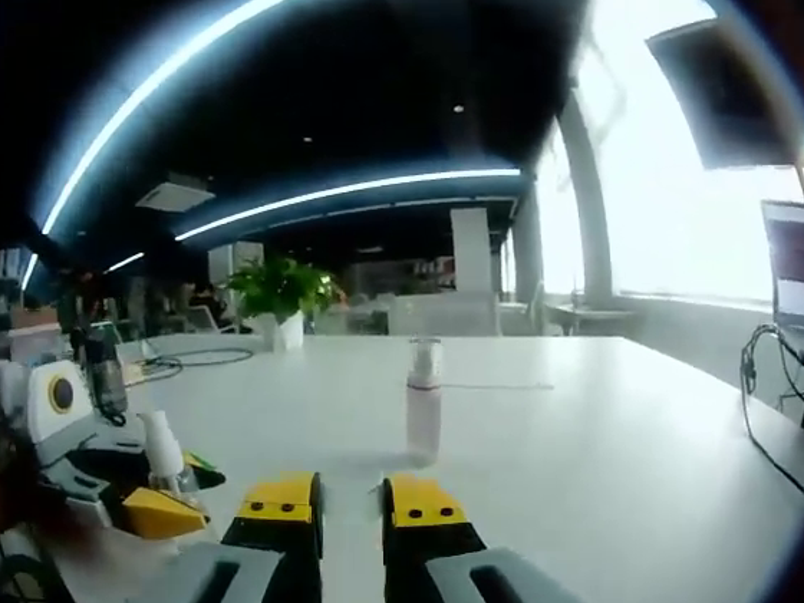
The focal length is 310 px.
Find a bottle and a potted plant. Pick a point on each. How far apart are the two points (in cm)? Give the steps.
Bottle: pixel (424, 379), depth: about 27.1 cm
Potted plant: pixel (277, 289), depth: about 89.9 cm
Offset in the image plane: about 35.9 cm
Depth offset = 89.9 - 27.1 = 62.8 cm
Total distance = sqrt(offset in the image plane^2 + depth offset^2) = sqrt(35.9^2 + 62.8^2) = 72.3 cm
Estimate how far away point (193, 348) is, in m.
1.126
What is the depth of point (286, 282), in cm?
90.1
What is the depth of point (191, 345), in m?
1.200
